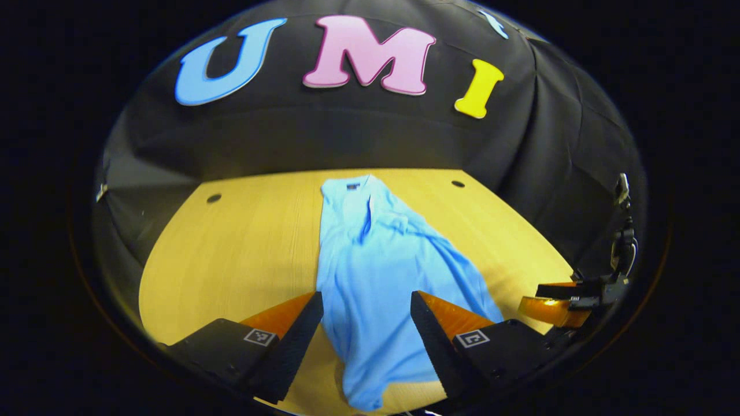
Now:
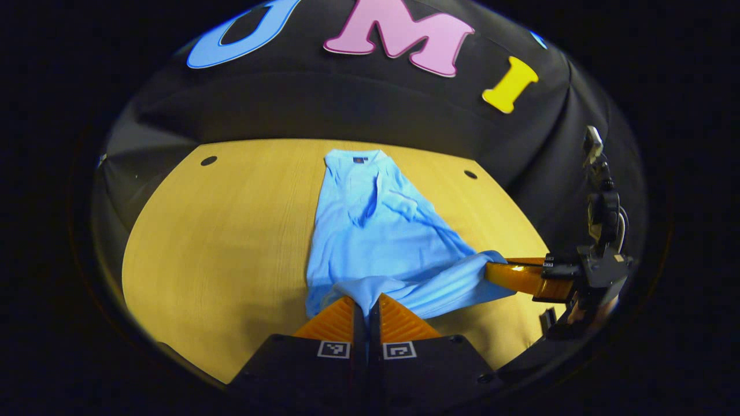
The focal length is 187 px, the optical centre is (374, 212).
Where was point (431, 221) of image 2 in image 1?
[423, 231]
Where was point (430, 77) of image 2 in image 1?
[403, 98]
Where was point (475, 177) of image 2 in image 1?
[463, 185]
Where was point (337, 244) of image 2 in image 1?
[342, 261]
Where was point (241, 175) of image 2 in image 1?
[247, 209]
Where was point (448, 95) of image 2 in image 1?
[424, 112]
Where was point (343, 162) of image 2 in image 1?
[338, 190]
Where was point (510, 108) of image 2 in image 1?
[483, 113]
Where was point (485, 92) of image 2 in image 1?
[457, 102]
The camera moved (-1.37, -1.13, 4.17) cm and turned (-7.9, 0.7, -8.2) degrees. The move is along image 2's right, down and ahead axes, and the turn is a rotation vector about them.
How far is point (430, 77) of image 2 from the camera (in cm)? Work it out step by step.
Same point in image 1: (403, 98)
Lens distortion: too large to triangulate
Depth ≈ 35.4 cm
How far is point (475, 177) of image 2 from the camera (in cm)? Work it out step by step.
Same point in image 1: (463, 185)
Lens distortion: too large to triangulate
Depth ≈ 56.7 cm
